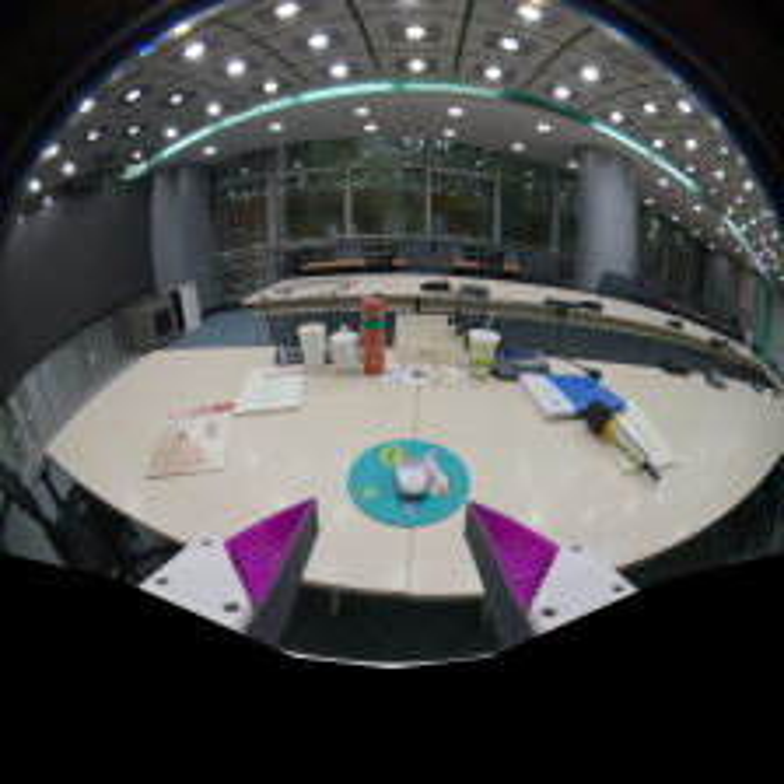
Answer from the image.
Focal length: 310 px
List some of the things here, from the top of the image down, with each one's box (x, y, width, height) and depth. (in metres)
1. red thermos bottle: [360, 298, 25, 76]; 0.828 m
2. beige box: [396, 315, 70, 49]; 0.999 m
3. white lidded mug: [298, 322, 28, 49]; 0.870 m
4. white lidded mug: [329, 326, 31, 48]; 0.857 m
5. white and green cup: [469, 329, 31, 53]; 0.827 m
6. black desk phone: [494, 346, 56, 36]; 0.898 m
7. white notebook: [234, 364, 70, 49]; 0.815 m
8. blue folder: [546, 374, 80, 42]; 0.773 m
9. black and yellow microphone: [584, 399, 78, 81]; 0.602 m
10. round teal mouse pad: [346, 441, 123, 87]; 0.538 m
11. white computer mouse: [396, 458, 34, 39]; 0.512 m

